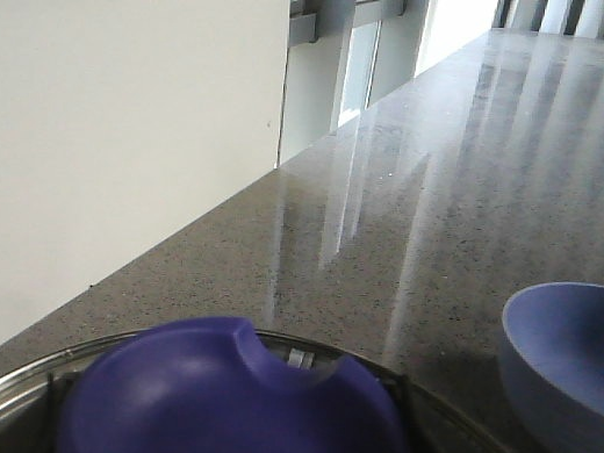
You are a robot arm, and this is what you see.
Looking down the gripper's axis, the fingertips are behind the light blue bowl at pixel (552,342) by 24.5 centimeters.
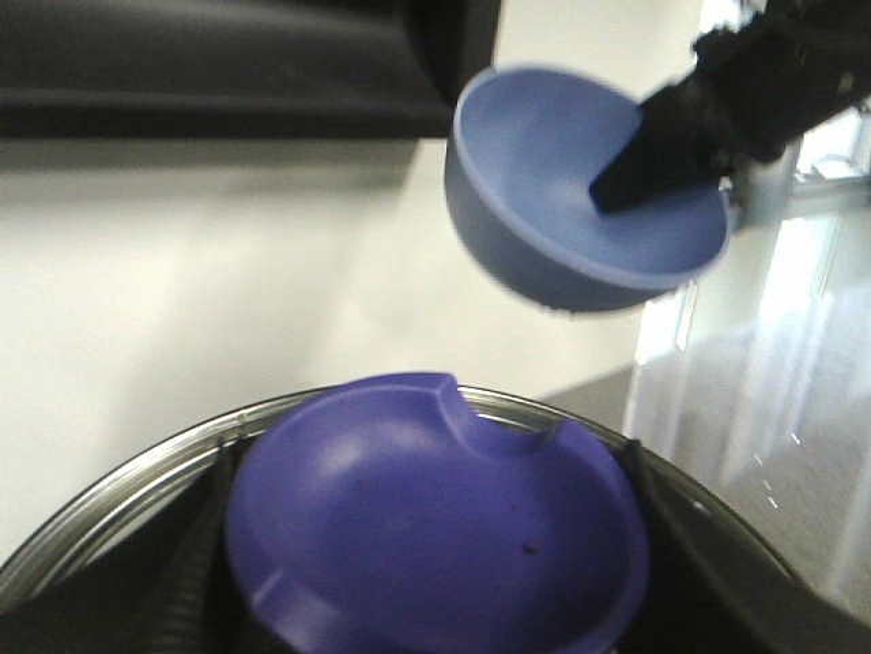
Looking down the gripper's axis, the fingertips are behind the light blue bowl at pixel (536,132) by 27.4 centimeters.
